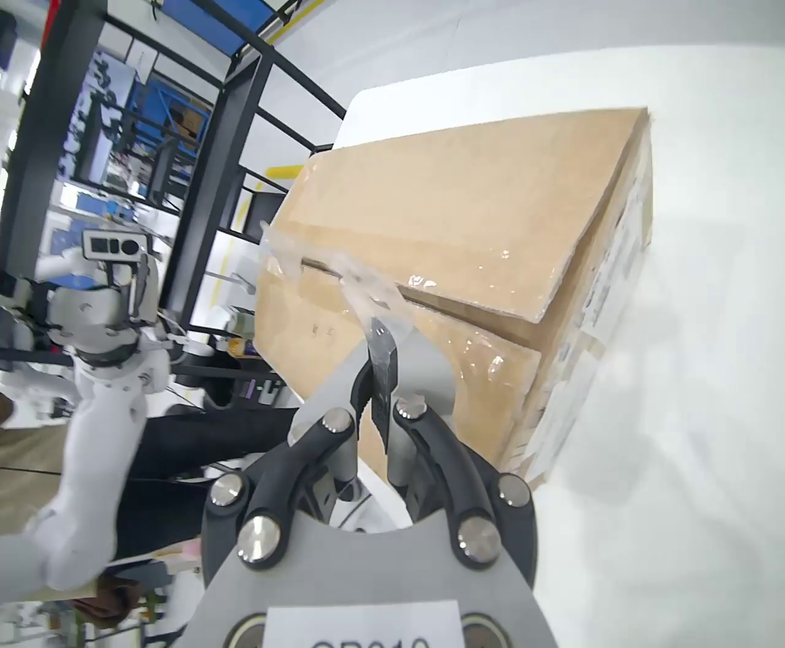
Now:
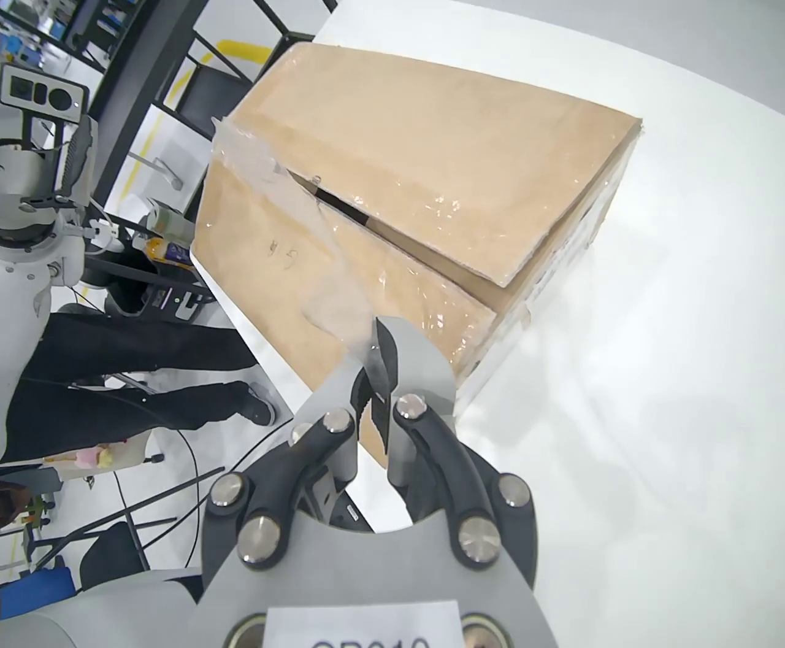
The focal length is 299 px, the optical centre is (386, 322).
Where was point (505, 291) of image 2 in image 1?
[546, 326]
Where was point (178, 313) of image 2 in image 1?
[261, 399]
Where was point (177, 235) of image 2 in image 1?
[251, 333]
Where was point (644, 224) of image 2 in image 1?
[703, 211]
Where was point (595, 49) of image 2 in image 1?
[585, 63]
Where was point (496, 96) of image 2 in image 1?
[486, 139]
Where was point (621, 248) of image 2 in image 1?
[685, 243]
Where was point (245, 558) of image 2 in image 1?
on the gripper
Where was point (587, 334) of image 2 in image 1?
[679, 349]
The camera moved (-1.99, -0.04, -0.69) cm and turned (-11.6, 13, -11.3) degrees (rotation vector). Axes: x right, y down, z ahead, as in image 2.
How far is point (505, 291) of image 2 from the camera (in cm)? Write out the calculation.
Same point in image 1: (546, 326)
Lens distortion: small
Corrected for the turn = (546, 326) rotated by (11.6, -13, 11.3) degrees = (470, 290)
Disparity in x = 470 - 505 = -35 px
Pixels from centre = 470 - 386 = 84 px
Depth = (focal length * move right - pixels from centre * move ahead) / disparity = (299 * (-1.99) - 84 * (-0.69)) / (-35) = (-595.01 - (-57.96)) / (-35) = -537.05 / (-35) = 15.3 cm
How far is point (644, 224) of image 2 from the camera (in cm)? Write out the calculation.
Same point in image 1: (703, 211)
Lens distortion: too large to triangulate
Depth by eye ~ 26.5 cm
